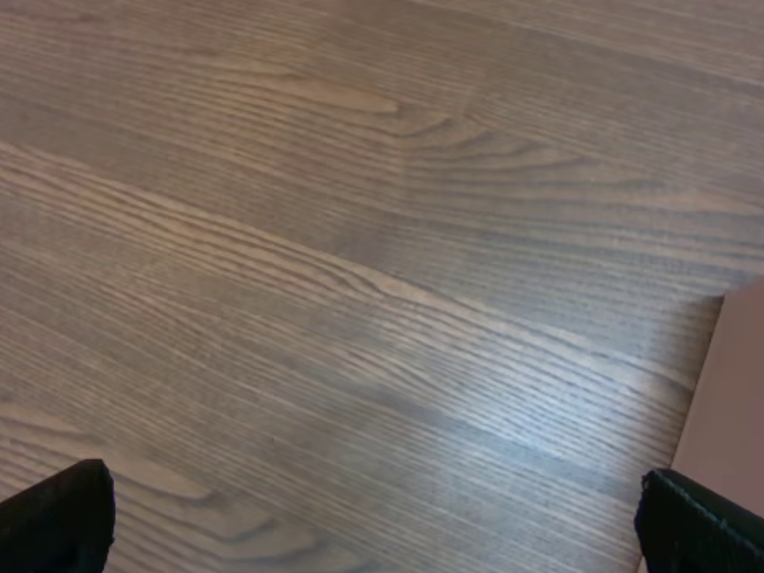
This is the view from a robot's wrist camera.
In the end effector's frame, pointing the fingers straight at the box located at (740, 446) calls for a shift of 16.4 cm right and 9.5 cm down.
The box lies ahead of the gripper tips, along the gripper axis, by 11.8 cm.
